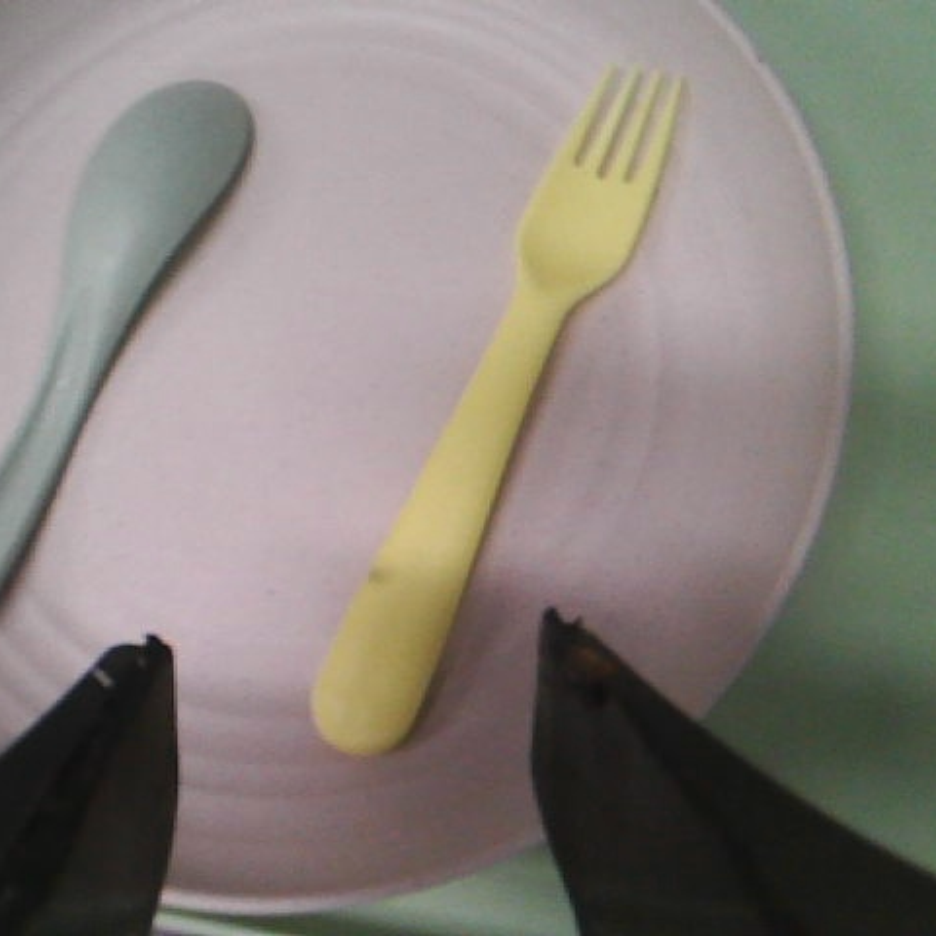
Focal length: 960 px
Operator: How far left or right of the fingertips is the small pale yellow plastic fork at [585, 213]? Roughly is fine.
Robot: Right by 2 inches.
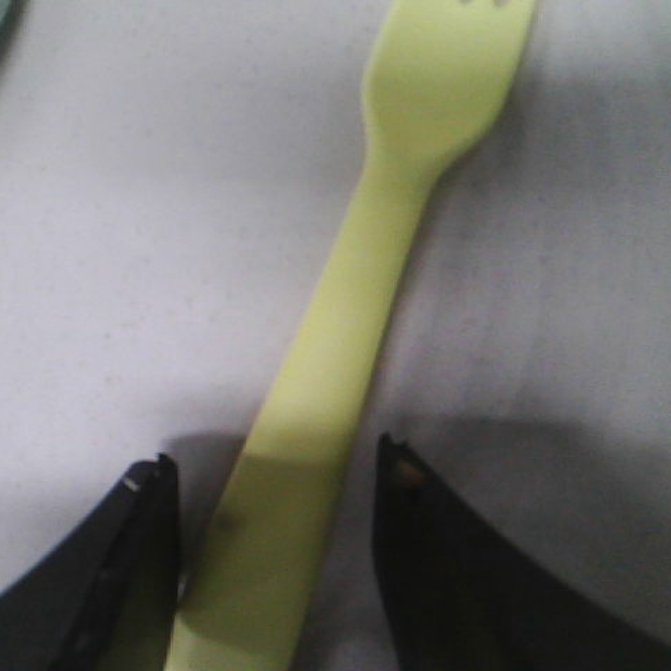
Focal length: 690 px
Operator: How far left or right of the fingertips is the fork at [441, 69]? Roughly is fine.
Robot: Right by 1 inch.
